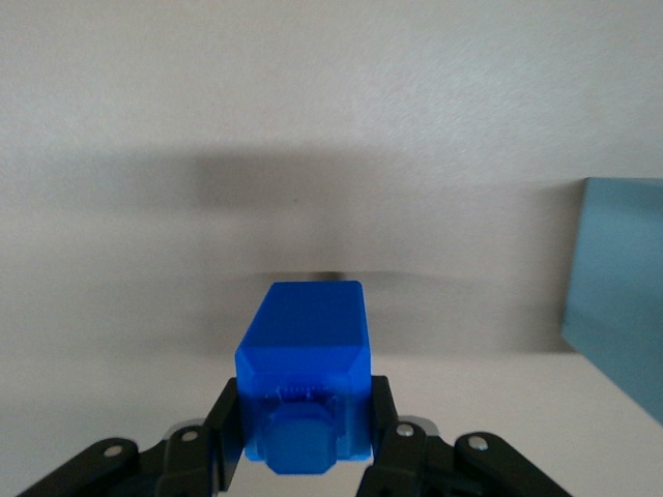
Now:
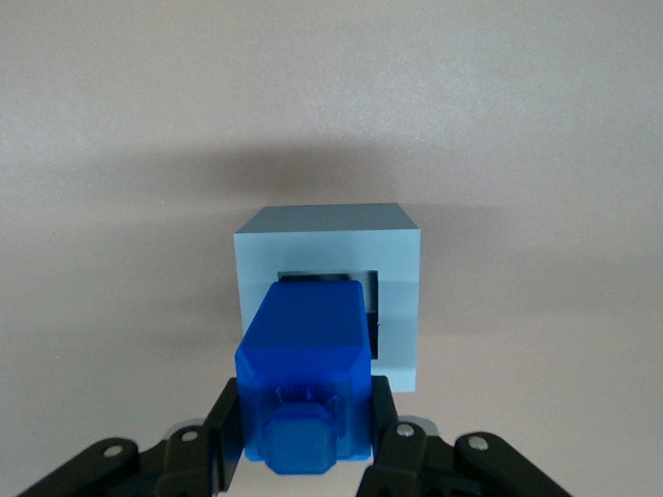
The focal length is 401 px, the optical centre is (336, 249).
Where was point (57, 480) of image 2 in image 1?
on the gripper
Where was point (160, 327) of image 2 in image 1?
[411, 330]
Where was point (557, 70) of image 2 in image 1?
out of view
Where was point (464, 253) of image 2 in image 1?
out of view
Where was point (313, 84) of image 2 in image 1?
out of view
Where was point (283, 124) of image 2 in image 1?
[639, 70]
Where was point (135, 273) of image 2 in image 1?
[395, 258]
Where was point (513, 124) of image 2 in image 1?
out of view
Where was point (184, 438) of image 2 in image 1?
on the gripper
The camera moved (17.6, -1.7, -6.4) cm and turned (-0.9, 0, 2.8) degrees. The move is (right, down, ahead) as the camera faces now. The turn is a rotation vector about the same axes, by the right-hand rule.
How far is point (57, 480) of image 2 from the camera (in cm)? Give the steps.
Same point in image 1: it moves with the camera, so can't triangulate
Depth ≈ 8.8 cm
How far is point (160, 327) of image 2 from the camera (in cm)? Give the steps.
Same point in image 1: (411, 330)
Lens distortion: small
Without the rotation = (411, 330) rotated by (0.9, 0, -2.8) degrees = (414, 320)
Disparity in x = 414 - 160 = 254 px
Pixels from centre = 414 - 336 = 78 px
Depth = (focal length * move right - pixels from centre * move ahead) / disparity = (401 * 17.6 - 78 * (-6.4)) / 254 = (7057.6 - (-499.2)) / 254 = 7556.8 / 254 = 29.8 cm
